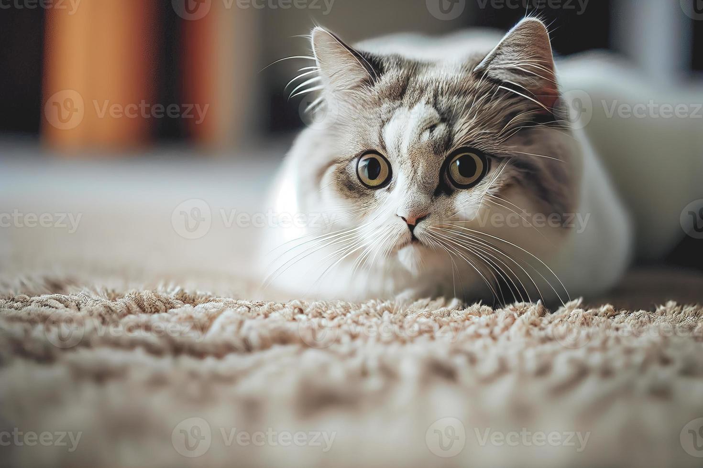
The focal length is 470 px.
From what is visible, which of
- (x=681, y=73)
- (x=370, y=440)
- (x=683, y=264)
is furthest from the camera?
(x=681, y=73)

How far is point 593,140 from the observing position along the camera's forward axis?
1.24m

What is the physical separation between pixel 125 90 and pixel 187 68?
0.61 m

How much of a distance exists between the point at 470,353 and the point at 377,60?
0.59 m

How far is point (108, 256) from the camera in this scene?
46.6 inches

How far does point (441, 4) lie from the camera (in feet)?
12.9

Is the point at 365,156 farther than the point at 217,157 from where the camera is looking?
No

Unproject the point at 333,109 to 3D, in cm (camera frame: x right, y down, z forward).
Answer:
(-4, -25, 94)

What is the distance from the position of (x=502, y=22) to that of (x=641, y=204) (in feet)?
8.37

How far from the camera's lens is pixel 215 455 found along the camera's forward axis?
0.41m

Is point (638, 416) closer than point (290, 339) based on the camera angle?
Yes

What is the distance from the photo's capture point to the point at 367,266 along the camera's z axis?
0.85 meters

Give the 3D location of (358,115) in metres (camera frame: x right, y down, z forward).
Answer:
(0.01, -0.22, 0.87)

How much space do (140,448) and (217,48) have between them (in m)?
4.49

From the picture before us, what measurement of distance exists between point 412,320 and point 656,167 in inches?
41.5

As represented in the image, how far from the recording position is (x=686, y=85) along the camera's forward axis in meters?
2.16

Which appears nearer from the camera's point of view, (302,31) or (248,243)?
(248,243)

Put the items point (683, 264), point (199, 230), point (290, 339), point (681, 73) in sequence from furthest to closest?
point (681, 73) → point (199, 230) → point (683, 264) → point (290, 339)

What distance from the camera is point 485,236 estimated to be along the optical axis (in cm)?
77

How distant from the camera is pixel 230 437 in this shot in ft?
1.40

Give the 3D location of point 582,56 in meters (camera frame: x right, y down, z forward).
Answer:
(0.79, -0.61, 1.62)

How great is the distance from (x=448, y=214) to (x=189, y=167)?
10.4 feet

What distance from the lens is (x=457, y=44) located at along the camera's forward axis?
1.21 meters
